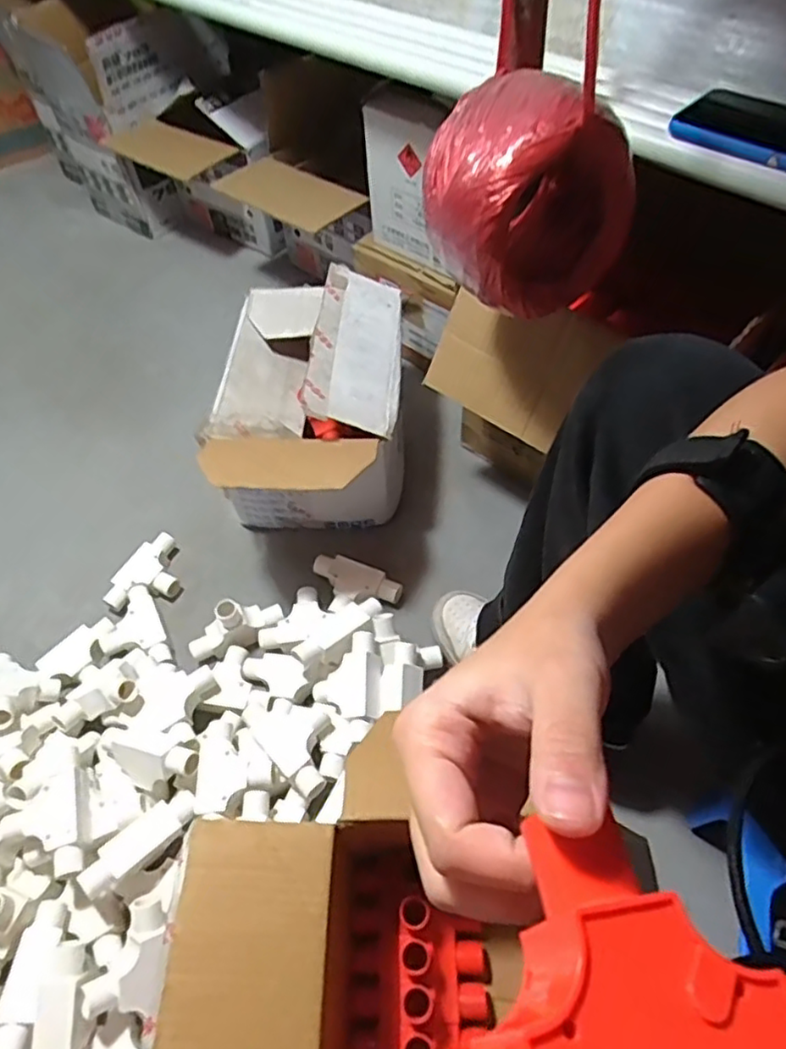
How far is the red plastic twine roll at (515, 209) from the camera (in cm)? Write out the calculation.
Edge pixels: (529, 69), (529, 319)
Real span ≈ 20.0 cm
Span in the image = 319 − 69 = 250 px
Focal length ≈ 650 px
Distance from the camera = focal length × real span / span in the image = 650 × 20.0 / 250 = 52.0 cm
